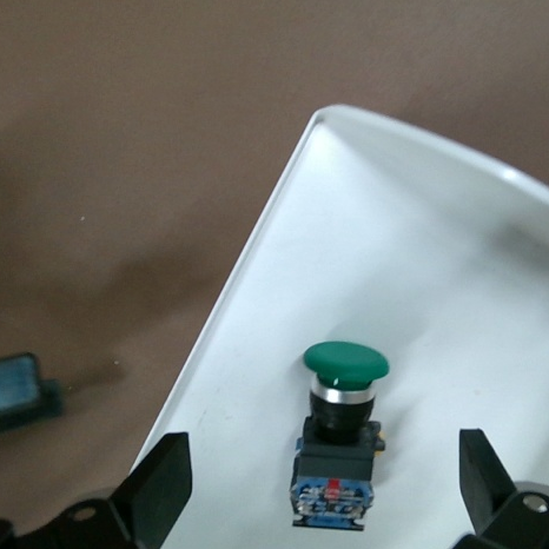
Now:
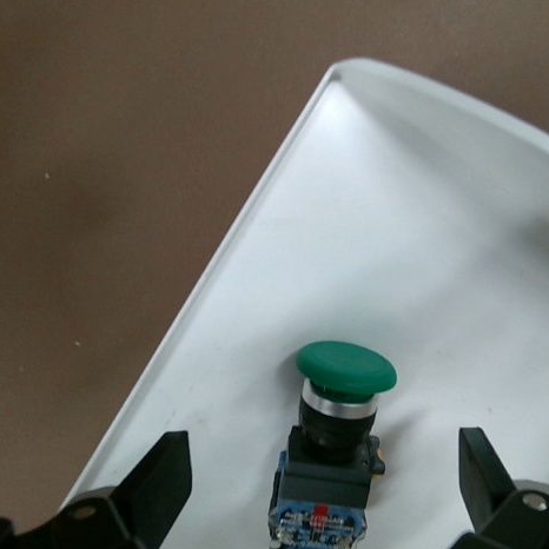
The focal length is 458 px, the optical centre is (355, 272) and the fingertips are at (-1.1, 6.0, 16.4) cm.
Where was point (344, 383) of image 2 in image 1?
[345, 374]
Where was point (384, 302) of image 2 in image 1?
[377, 305]
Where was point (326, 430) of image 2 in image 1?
[332, 415]
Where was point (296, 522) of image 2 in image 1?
[313, 495]
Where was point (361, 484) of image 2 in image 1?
[365, 460]
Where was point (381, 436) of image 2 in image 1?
[382, 421]
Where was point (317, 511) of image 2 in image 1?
[330, 485]
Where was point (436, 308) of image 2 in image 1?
[422, 307]
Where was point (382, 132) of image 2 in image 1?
[364, 163]
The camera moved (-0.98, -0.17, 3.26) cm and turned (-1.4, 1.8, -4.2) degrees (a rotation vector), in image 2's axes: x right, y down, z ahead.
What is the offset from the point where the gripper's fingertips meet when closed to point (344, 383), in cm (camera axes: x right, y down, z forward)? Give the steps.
In image 1: (345, 374)
Lens distortion: small
Without the rotation = (345, 374) rotated by (1.4, -1.8, 4.2) degrees = (324, 361)
Parallax in y = 361 − 383 = -22 px
Pixels from centre = 361 − 272 = 89 px
Depth = (focal length × move down − pixels from centre × move ahead) / parallax = (458 × (-0.17) − 89 × 3.26) / (-22) = (-77.86 − 290.14) / (-22) = -368 / (-22) = 16.7 cm
Right of the camera = (x − centre x) × depth / focal length = (344 − 355) × 16.7 / 458 = -0.4 cm
Down from the camera = (y − centre y) × depth / focal length = (383 − 272) × 16.7 / 458 = 4.0 cm
Offset = (right, down, depth) − fingertips = (-0.4, 4.0, 16.7) − (-1.1, 6.0, 16.4) = (0.7, -2.0, 0.3) cm
Between the fingers? no
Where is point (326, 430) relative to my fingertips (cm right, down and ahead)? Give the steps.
In image 1: (332, 415)
Lens distortion: small
Without the rotation = (332, 415) rotated by (1.4, -1.8, 4.2) degrees = (308, 401)
Parallax in y = 401 − 430 = -29 px
Pixels from centre = 401 − 272 = 129 px
Depth = (focal length × move down − pixels from centre × move ahead) / parallax = (458 × (-0.17) − 129 × 3.26) / (-29) = (-77.86 − 420.54) / (-29) = -498.4 / (-29) = 17.2 cm
Right of the camera = (x − centre x) × depth / focal length = (326 − 355) × 17.2 / 458 = -1.1 cm
Down from the camera = (y − centre y) × depth / focal length = (430 − 272) × 17.2 / 458 = 5.9 cm
Offset = (right, down, depth) − fingertips = (-1.1, 5.9, 17.2) − (-1.1, 6.0, 16.4) = (0.0, -0.1, 0.8) cm
Between the fingers? maybe
